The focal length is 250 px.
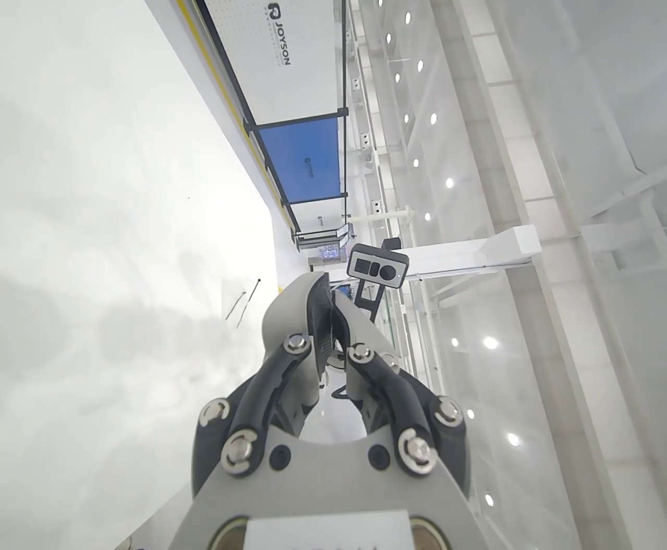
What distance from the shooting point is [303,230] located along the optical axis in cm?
412.2

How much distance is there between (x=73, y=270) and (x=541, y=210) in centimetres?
326.3

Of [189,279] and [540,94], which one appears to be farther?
[540,94]

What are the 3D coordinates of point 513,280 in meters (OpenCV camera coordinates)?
(2.212, -0.088, 2.821)

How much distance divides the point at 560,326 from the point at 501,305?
0.906 metres

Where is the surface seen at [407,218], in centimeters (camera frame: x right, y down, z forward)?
(154.5, -132.6, 460.2)

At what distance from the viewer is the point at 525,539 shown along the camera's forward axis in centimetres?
267.5

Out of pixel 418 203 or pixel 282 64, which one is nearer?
pixel 282 64

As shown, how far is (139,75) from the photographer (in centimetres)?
26.5

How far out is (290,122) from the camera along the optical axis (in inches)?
87.31

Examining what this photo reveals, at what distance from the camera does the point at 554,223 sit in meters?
2.297

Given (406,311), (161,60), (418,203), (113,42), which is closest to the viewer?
(113,42)

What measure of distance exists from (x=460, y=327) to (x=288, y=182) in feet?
11.091

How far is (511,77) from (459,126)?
739mm

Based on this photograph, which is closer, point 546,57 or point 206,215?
point 206,215

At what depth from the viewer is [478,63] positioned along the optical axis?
8.706ft

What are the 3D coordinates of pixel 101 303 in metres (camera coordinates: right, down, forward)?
(-0.195, 0.014, 0.202)

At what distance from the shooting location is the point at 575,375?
2.030 m

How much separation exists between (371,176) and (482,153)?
2.049 m

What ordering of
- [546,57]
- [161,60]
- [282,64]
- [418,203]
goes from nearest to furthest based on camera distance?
1. [161,60]
2. [282,64]
3. [546,57]
4. [418,203]

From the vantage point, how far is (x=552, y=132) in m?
2.275

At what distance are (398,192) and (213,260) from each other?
4.961 m

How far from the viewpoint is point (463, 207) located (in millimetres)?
3374
